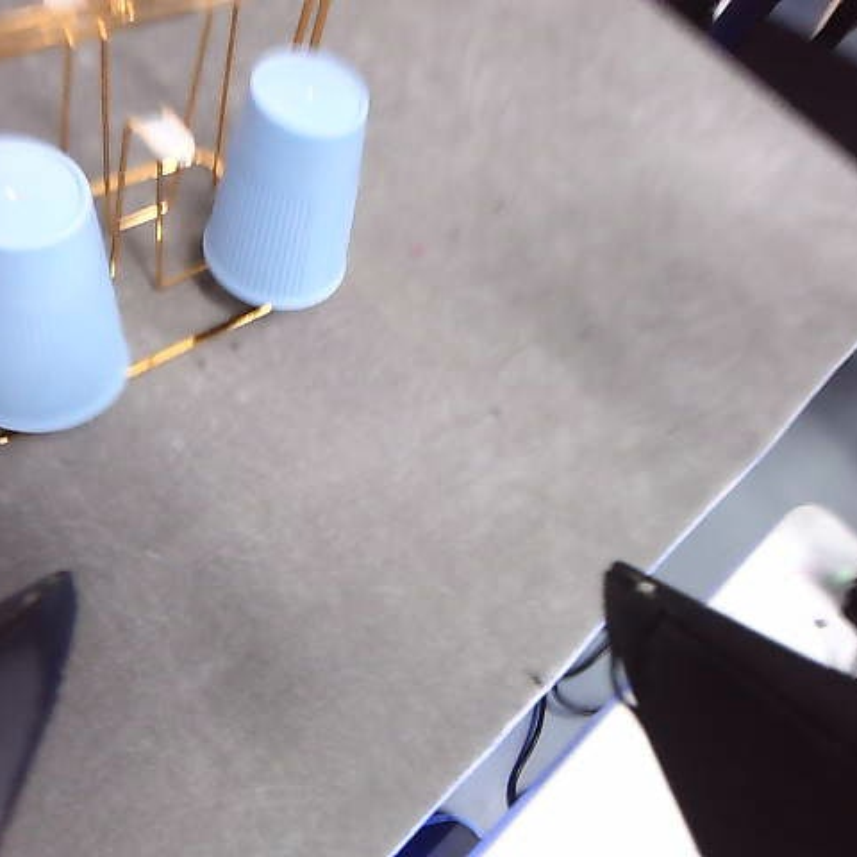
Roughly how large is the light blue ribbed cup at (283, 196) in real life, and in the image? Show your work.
Physical size ≈ 13.0 cm
Edge pixels: (267, 303), (306, 50)
Size in the image = √((306 − 267)² + (303 − 50)²) = 256 px
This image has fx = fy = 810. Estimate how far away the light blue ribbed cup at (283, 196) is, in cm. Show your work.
Distance = focal length × physical size ÷ size in the image = 810 × 13.0 ÷ 256 = 41.1 cm
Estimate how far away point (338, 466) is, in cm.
45.4
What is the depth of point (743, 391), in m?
0.566
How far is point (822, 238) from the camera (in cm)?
68.3
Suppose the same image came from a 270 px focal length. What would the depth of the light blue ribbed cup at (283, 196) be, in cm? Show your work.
Distance = focal length × physical size ÷ size in the image = 270 × 13.0 ÷ 256 = 13.7 cm
